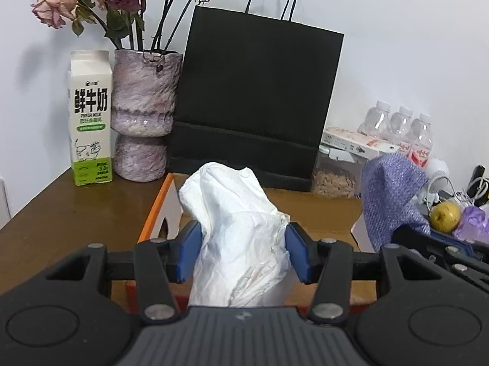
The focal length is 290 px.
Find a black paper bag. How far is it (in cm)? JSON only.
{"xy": [257, 92], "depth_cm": 46.5}
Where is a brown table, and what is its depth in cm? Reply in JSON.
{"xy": [33, 227], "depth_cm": 32.3}
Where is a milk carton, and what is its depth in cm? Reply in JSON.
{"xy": [89, 116], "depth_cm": 42.5}
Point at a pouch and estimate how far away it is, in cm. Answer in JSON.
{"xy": [389, 198], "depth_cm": 15.3}
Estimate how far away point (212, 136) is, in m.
0.488
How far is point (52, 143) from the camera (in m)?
0.603
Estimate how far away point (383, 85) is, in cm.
56.6
